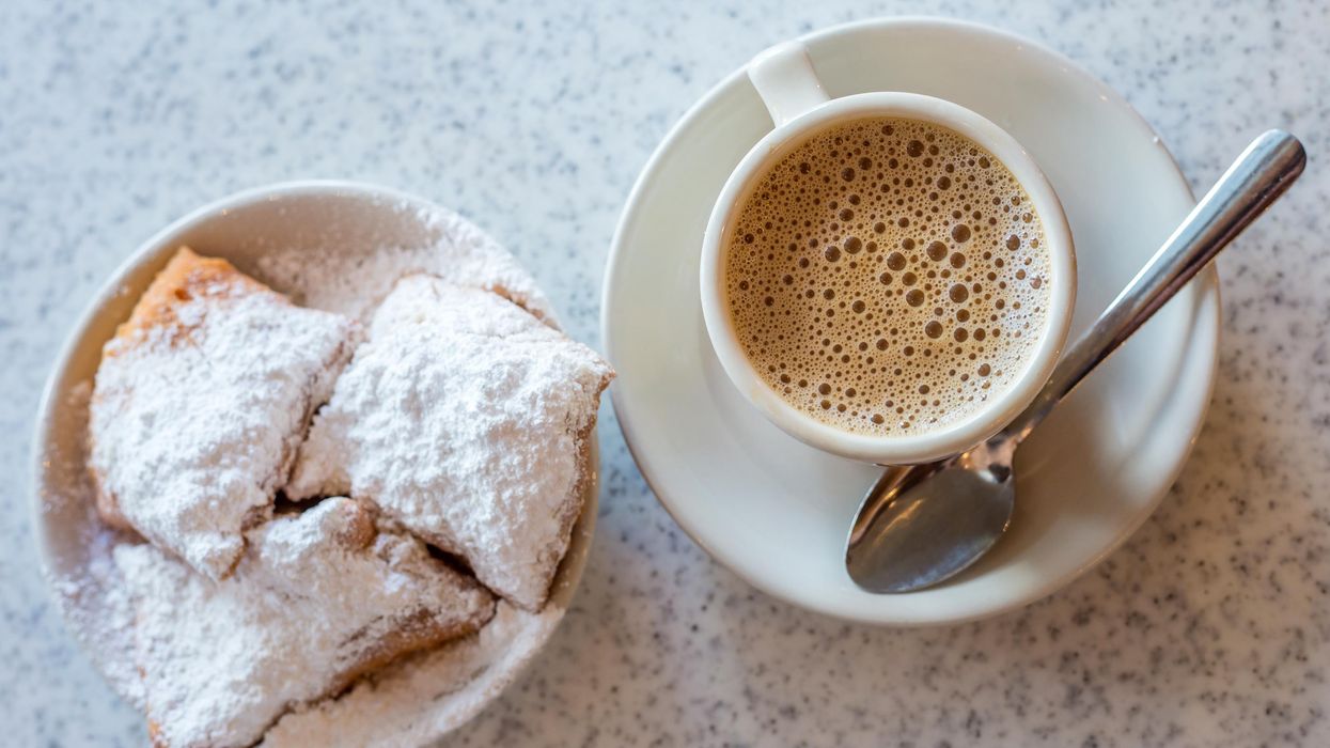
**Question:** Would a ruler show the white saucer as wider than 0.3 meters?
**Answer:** no

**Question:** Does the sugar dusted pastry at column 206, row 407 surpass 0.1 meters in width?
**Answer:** no

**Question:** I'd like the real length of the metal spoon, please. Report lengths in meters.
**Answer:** about 0.151 meters

